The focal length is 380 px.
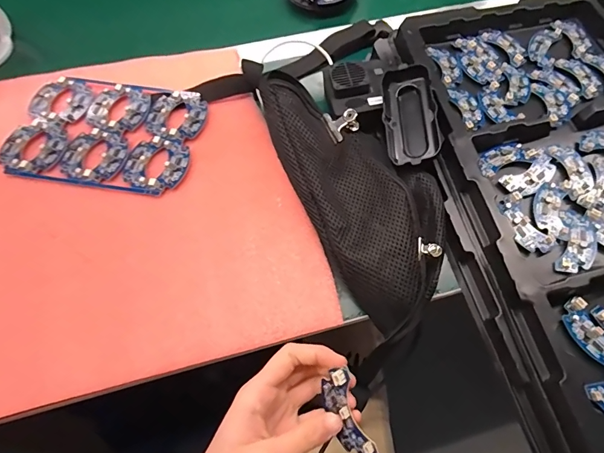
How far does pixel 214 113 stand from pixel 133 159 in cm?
10.2

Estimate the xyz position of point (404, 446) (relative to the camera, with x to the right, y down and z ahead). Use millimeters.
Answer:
(258, 547, 919)

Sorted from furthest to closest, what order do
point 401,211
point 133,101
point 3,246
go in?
point 133,101 > point 3,246 > point 401,211

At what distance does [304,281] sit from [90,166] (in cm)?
26.9

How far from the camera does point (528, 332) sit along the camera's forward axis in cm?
30.4

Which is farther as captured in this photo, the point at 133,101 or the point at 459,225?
the point at 133,101

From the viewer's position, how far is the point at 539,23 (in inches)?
17.68

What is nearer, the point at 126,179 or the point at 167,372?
the point at 167,372

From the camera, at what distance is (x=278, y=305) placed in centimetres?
35.5

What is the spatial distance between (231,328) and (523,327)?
257 millimetres

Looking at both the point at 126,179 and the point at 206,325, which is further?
the point at 126,179

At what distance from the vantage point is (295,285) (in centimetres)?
36.0

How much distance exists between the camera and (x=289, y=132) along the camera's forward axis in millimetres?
371

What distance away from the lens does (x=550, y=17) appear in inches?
17.70

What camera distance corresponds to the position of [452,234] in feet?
1.181

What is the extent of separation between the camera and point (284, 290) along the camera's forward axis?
0.359m

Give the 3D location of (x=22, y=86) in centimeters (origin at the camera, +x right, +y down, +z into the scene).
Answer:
(-33.2, -16.8, 49.3)

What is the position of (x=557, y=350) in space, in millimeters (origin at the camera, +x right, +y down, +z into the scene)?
(201, 98, 279)

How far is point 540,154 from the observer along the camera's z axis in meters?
0.366

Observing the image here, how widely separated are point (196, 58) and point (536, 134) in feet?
1.367

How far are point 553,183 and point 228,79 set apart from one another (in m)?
0.377

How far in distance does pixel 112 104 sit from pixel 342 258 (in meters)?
0.331

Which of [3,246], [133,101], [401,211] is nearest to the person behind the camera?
[401,211]
